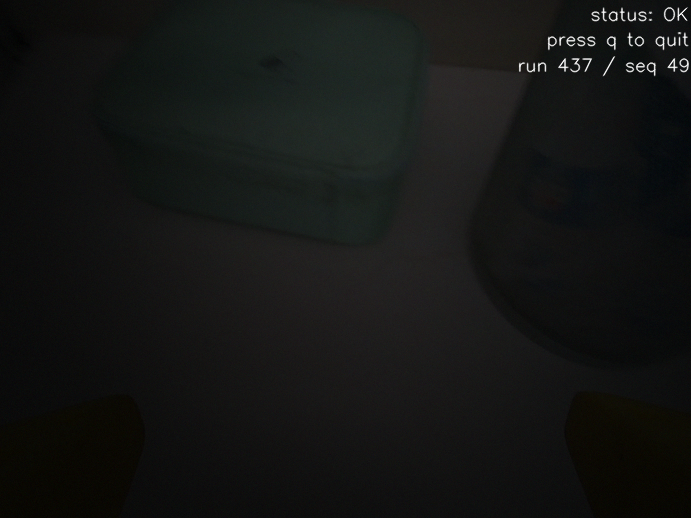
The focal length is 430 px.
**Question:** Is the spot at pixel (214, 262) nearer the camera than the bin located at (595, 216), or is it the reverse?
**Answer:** The bin located at (595, 216)

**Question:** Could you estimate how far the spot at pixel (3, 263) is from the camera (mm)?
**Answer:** 339 mm

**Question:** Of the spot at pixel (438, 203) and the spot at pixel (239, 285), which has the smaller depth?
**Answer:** The spot at pixel (239, 285)

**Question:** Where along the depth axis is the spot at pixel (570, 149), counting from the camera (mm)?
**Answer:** 234 mm

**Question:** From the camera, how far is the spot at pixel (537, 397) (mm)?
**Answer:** 317 mm

